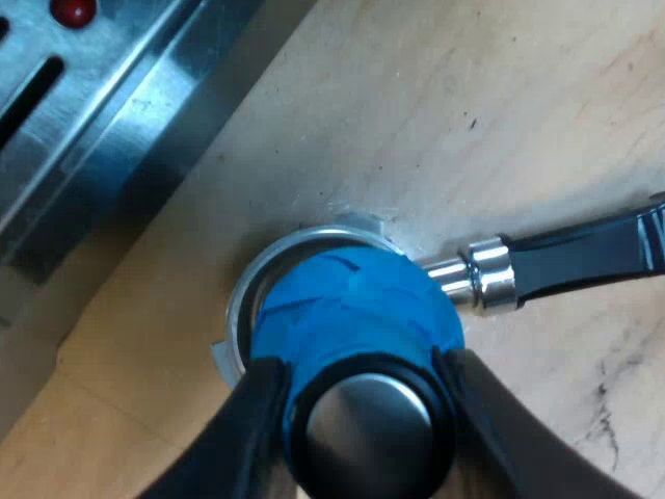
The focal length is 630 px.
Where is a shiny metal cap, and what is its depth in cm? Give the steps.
Location: (370, 436)
Opposite edges: (307, 436), (432, 436)
Size in the image = 432 - 307 = 125 px
Actual size ≈ 1.7 cm
Depth = focal length * actual size / size in the image = 630 * 1.7 / 125 = 8.6 cm
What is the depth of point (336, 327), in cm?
11.1
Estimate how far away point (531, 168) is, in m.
0.225
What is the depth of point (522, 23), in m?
0.225
